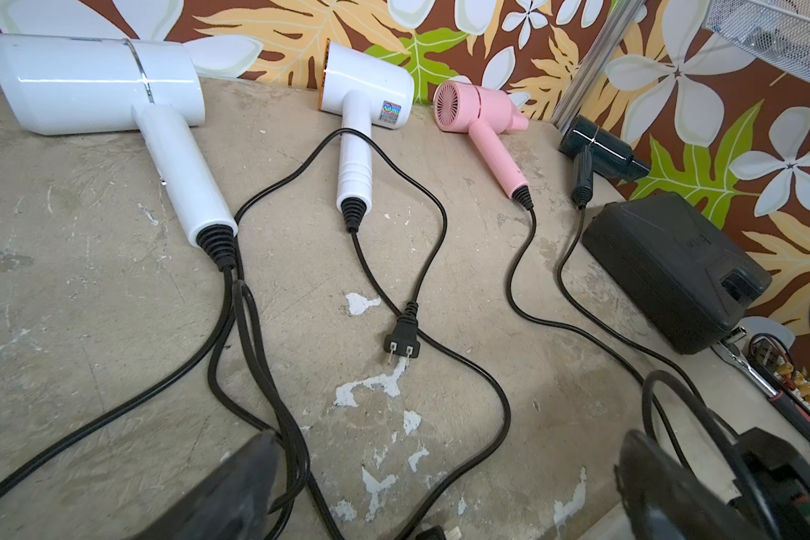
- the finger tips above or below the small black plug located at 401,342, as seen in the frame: below
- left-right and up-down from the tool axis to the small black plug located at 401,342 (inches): left: 1.5, then down: 3.4
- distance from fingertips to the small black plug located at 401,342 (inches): 6.9
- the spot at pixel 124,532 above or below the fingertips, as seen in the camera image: below
